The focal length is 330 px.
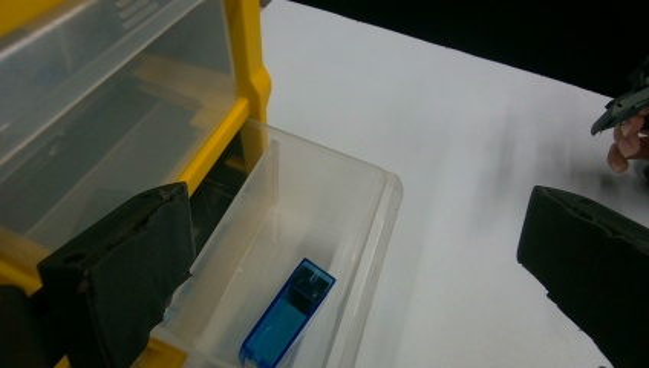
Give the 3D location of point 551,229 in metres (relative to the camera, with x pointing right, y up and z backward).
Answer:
(0.052, -0.010, -0.076)

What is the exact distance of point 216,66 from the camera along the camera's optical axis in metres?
0.148

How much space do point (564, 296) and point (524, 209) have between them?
26.9cm

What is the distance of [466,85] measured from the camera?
404mm

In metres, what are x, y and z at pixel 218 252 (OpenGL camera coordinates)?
(-0.052, -0.033, -0.163)

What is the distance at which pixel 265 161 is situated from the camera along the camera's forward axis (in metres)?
0.191

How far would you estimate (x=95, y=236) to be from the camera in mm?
61

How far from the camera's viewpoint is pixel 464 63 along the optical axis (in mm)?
430

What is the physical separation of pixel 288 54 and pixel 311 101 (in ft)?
0.284

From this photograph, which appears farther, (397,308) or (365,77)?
(365,77)

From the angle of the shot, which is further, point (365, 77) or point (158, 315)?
point (365, 77)

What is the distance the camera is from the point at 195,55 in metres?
0.136

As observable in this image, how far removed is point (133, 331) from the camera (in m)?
0.064

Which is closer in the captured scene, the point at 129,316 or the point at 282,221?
the point at 129,316

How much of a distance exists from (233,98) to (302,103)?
0.192 metres

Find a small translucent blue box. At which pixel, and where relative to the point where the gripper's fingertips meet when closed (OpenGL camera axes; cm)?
(286, 315), offset (-2.8, -5.8, -5.2)

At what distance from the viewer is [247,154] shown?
0.724 ft

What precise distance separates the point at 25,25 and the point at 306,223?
224mm
